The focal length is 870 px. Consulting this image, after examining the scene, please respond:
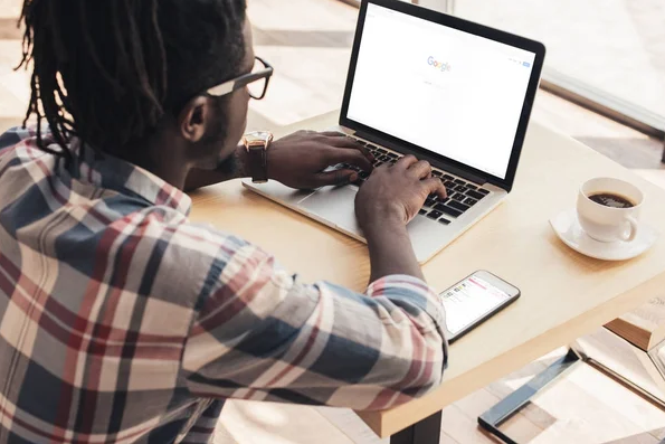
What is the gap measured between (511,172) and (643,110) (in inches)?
77.8

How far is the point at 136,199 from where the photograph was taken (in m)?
0.92

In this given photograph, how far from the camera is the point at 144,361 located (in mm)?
865

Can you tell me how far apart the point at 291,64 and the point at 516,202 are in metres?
2.48

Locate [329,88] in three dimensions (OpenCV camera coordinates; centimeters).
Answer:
(-1, -54, 350)

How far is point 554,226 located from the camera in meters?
1.30

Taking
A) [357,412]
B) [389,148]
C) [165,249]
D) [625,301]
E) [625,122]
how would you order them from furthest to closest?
[625,122]
[389,148]
[625,301]
[357,412]
[165,249]

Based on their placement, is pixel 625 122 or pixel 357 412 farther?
pixel 625 122

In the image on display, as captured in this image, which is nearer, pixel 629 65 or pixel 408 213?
pixel 408 213

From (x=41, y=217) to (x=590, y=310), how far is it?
2.30 ft

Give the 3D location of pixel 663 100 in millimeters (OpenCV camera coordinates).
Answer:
(1209, -445, 3173)

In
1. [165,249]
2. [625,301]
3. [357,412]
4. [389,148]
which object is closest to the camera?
[165,249]

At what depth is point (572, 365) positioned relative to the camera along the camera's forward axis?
2074 mm

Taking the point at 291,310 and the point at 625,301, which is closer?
the point at 291,310

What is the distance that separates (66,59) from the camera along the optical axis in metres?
0.88

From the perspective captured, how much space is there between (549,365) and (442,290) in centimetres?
100

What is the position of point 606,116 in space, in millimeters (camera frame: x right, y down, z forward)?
(1009, -387, 3200)

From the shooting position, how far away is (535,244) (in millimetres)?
1290

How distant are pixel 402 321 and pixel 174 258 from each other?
278mm

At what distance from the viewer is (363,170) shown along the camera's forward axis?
4.70 feet

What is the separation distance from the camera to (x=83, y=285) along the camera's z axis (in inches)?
33.7

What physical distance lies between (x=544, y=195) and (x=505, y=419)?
72cm

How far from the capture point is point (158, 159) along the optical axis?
96 centimetres
